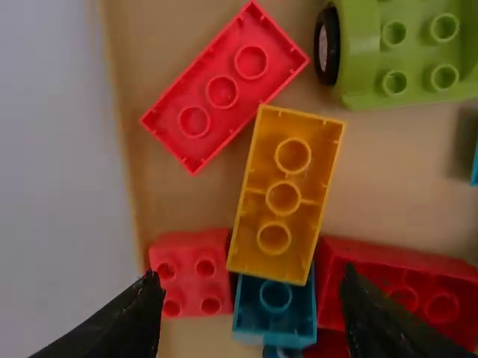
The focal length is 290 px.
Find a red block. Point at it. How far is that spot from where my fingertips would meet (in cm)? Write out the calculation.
Where the fingertips would meet: at (246, 287), depth ~ 9.5 cm
Red block: at (249, 63), depth ~ 11.4 cm
Forward = object depth - fingertip depth = 11.4 - 9.5 = 1.9 cm
Right of the fingertips ~ 0.1 cm
Down from the fingertips ~ -8.1 cm
Total distance = sqrt(forward**2 + right**2 + down**2) = sqrt(1.9**2 + 0.1**2 + (-8.1)**2) = 8.3 cm
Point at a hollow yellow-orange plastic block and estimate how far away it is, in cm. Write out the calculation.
Pixel: (294, 145)
Opposite edges: (265, 277), (302, 112)
Span in pixels = sqrt((302 - 265)**2 + (277 - 112)**2) = 169 px
True span ~ 6.4 cm
Distance from the camera = focal length * true span / span in pixels = 290 * 6.4 / 169 = 11.0 cm
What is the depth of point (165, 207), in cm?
13.8
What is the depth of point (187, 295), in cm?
12.4
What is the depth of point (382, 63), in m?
0.099
